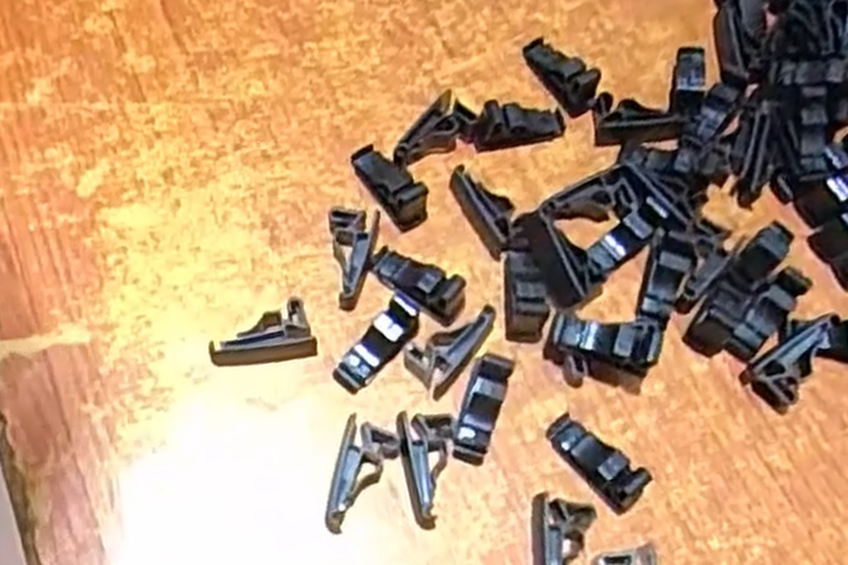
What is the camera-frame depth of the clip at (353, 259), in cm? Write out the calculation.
Edge pixels: (349, 208), (349, 310)
Physical size across the line of sight ≈ 3.1 cm
Size in pixels = 310 - 208 = 102 px
Focal length ≈ 900 px
Depth = focal length * physical size / size in pixels = 900 * 3.1 / 102 = 27.4 cm
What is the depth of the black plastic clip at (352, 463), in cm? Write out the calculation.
Edge pixels: (379, 427), (329, 531)
Physical size across the line of sight ≈ 3.2 cm
Size in pixels = sqrt((379 - 329)^2 + (531 - 427)^2) = 115 px
Depth = focal length * physical size / size in pixels = 900 * 3.2 / 115 = 25.0 cm
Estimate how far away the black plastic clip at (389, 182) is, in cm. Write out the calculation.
Edge pixels: (364, 146), (423, 222)
Physical size across the line of sight ≈ 3.0 cm
Size in pixels = sqrt((423 - 364)^2 + (222 - 146)^2) = 96 px
Depth = focal length * physical size / size in pixels = 900 * 3.0 / 96 = 28.1 cm
